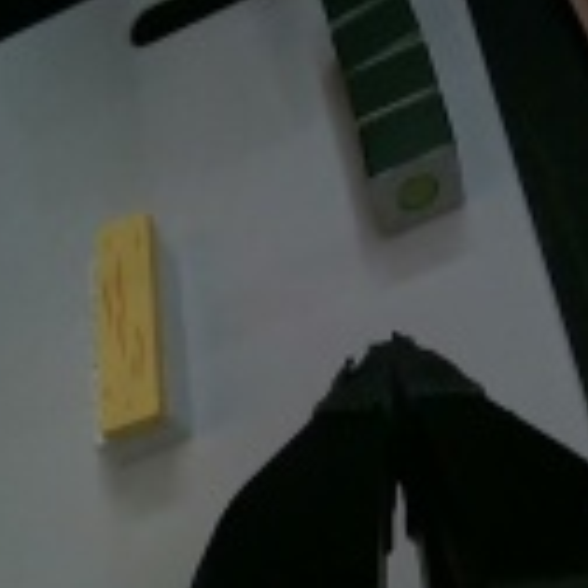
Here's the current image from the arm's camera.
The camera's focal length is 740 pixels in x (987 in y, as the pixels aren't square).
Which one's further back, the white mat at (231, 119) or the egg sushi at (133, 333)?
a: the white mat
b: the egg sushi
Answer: a: the white mat
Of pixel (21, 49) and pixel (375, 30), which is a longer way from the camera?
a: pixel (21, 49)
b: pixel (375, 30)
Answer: a: pixel (21, 49)
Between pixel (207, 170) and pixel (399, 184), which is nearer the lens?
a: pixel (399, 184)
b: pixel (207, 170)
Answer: a: pixel (399, 184)
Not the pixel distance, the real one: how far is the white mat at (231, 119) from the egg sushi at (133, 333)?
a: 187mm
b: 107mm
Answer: b: 107mm
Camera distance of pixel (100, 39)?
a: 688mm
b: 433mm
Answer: b: 433mm
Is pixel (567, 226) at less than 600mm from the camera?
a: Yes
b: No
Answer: a: Yes
